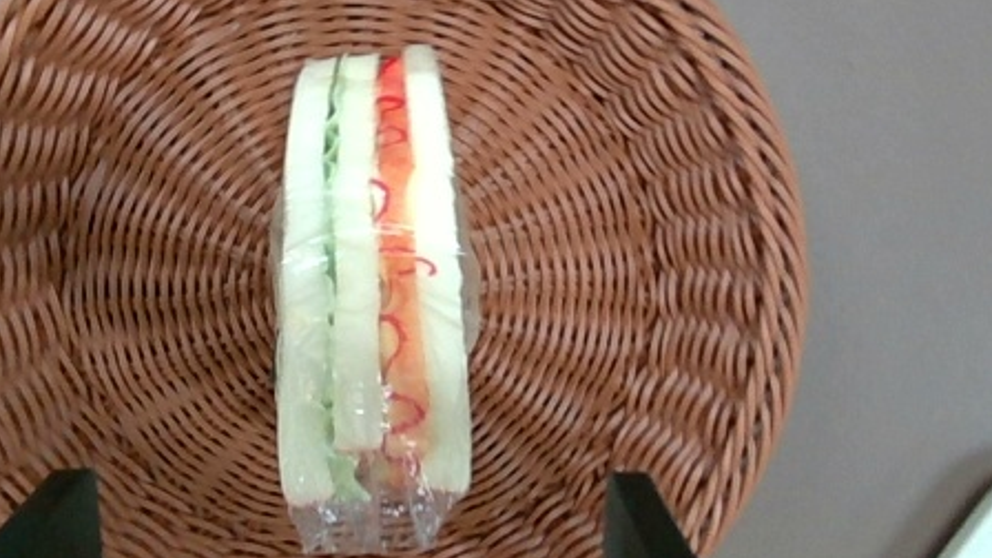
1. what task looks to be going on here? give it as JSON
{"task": "looks like picking up a wrapped sandwich from a wicker basket or placing it there", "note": "can't tell which from one frame"}
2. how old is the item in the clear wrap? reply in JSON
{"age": null, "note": "can't tell its age from the photo"}
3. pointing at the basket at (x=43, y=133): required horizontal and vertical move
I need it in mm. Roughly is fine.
left: 115 millimeters / up: 56 millimeters
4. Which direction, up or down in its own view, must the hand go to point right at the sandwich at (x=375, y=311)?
up
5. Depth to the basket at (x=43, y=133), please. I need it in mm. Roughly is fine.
289 millimeters
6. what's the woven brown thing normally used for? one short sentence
It's normally used for holding or carrying items such as food.
